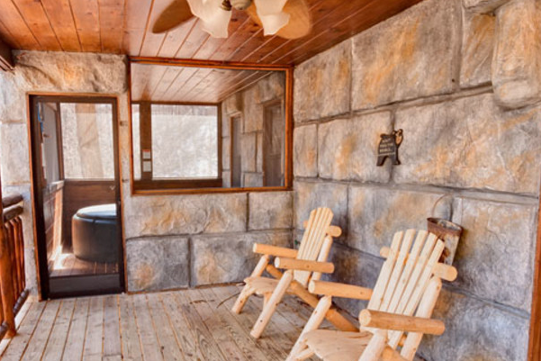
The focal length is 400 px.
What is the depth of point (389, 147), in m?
2.562
